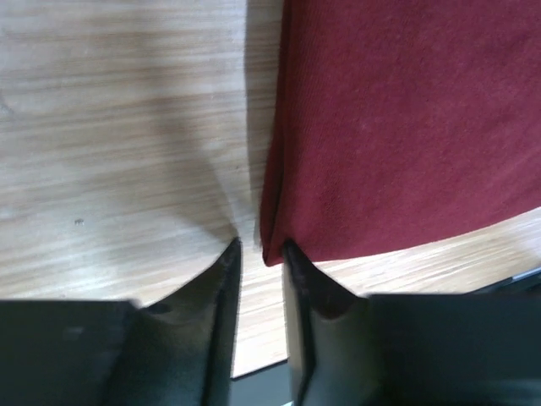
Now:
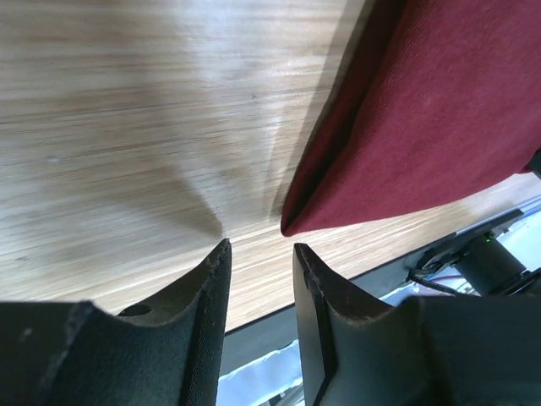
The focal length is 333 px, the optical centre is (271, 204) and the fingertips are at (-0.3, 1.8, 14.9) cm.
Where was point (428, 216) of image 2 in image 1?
[466, 260]
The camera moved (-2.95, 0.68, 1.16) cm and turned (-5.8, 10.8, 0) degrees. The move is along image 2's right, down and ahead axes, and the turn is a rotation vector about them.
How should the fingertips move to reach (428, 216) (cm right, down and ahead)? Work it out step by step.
Same point in image 1: (466, 260)
Lens distortion: small
With the camera's turn undone = (466, 260) rotated by (5.8, -10.8, 0) degrees = (388, 222)
Parallax in x = 388 − 428 = -40 px
Pixels from centre = 388 − 271 = 117 px
Depth = (focal length × move right − pixels from centre × move ahead) / parallax = (333 × (-2.95) − 117 × 1.16) / (-40) = (-982.35 − 135.72) / (-40) = -1118.07 / (-40) = 28.0 cm
Right of the camera = (x − centre x) × depth / focal length = (428 − 271) × 28.0 / 333 = 13.2 cm
Down from the camera = (y − centre y) × depth / focal length = (216 − 204) × 28.0 / 333 = 1.0 cm
Offset = (right, down, depth) − fingertips = (13.2, 1.0, 28.0) − (-0.3, 1.8, 14.9) = (13.5, -0.8, 13.1) cm
Is that point where the fingertips would close? no
